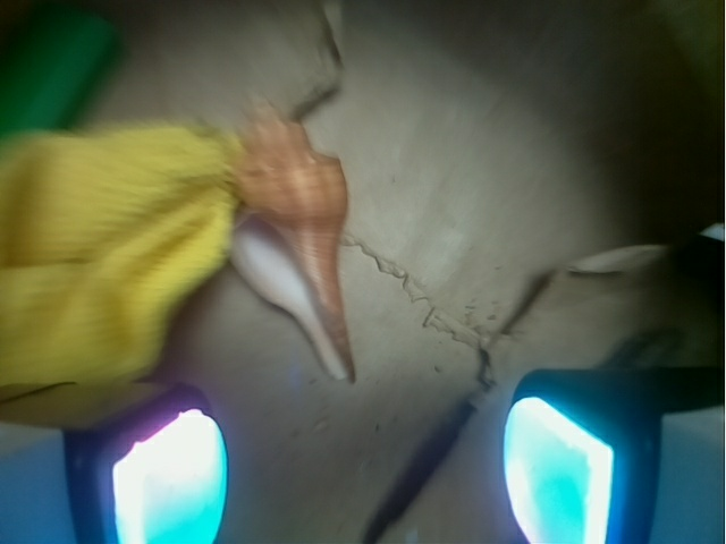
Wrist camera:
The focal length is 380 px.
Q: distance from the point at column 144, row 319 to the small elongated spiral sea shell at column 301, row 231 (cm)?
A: 4.1 centimeters.
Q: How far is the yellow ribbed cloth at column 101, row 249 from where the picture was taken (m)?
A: 0.074 meters.
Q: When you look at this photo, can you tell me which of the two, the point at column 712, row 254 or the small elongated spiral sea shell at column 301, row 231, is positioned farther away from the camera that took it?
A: The point at column 712, row 254.
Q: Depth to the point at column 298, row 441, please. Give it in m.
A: 0.120 meters.
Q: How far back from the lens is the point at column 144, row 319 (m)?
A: 0.074 meters.
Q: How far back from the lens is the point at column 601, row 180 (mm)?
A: 133 millimeters.
